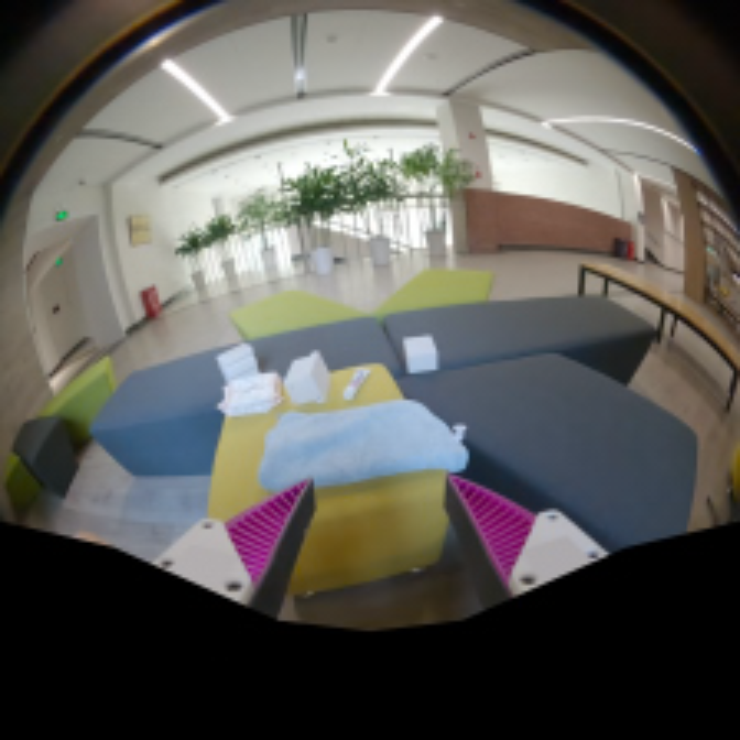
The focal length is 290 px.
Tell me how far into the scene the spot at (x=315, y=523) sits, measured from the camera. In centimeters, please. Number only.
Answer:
38.5
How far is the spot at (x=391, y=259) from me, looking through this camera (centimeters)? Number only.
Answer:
445.7
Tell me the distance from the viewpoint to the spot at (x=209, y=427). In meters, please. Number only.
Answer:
0.824
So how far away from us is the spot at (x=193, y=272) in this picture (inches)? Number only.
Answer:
204.2
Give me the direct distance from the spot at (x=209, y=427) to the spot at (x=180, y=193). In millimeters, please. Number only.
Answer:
7341
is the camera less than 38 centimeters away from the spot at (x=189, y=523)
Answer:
No
